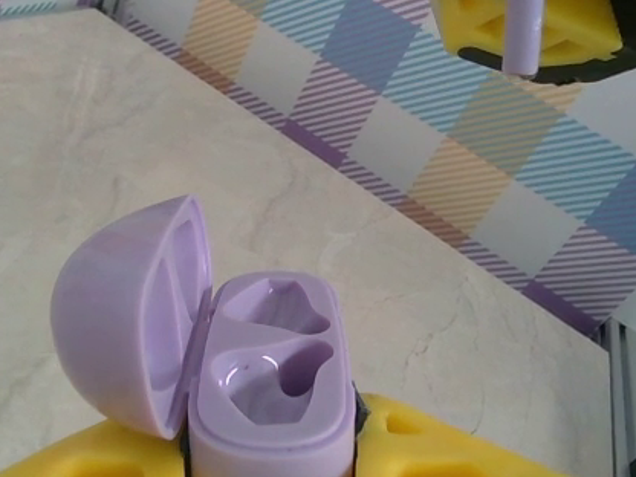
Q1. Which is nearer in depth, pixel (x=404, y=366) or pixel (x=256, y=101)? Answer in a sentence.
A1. Depth-wise, of pixel (x=404, y=366) and pixel (x=256, y=101), the nearer is pixel (x=404, y=366).

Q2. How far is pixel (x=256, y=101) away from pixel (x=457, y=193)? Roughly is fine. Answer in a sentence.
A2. Between pixel (x=256, y=101) and pixel (x=457, y=193), the distance is 11 in.

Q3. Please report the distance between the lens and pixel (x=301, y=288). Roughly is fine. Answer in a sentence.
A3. From where the picture was taken, pixel (x=301, y=288) is about 4 in away.

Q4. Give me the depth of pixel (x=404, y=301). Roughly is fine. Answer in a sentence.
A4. The depth of pixel (x=404, y=301) is 22 in.

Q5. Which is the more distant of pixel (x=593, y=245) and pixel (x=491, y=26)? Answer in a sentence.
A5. Of pixel (x=593, y=245) and pixel (x=491, y=26), the more remote from the camera is pixel (x=593, y=245).

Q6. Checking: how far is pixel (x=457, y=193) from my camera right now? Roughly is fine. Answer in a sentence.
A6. The camera is separated from pixel (x=457, y=193) by 28 in.

